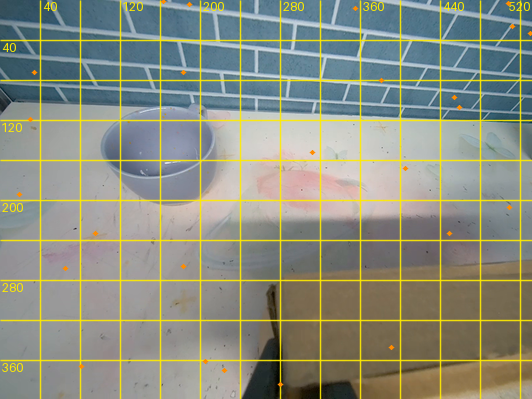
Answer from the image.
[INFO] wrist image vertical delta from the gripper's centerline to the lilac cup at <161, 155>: Up by 1.0 cm.
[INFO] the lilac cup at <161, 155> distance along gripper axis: 27.2 cm.
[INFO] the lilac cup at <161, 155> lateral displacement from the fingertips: Left by 20.3 cm.
